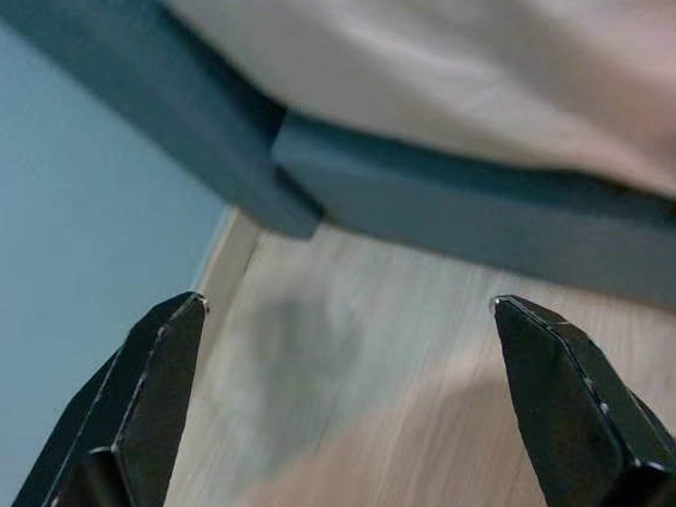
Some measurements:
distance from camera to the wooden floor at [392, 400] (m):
0.536
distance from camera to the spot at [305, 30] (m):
0.277
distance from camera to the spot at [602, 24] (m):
0.184
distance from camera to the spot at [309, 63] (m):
0.303
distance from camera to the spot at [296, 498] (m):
0.529
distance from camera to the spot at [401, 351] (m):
0.554
